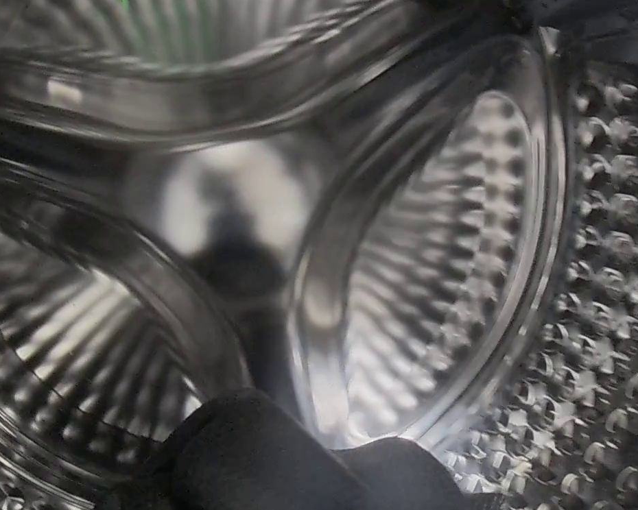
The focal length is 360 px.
depth from camera for the point at (612, 328)
(Unit: cm)

17.8

Give the depth of the point at (599, 351) relative to the camera. (Unit: cm)

18.2

Between the point at (239, 58) and the point at (90, 467), what's closest to the camera?

point at (239, 58)

Work out how far the point at (541, 49) is from the point at (90, 467). (Unit: cm)

42.2

Where along the depth axis is the point at (598, 86), counting from the camera? (Unit: cm)

17.5

the depth at the point at (541, 49)? (Unit: cm)

19.3

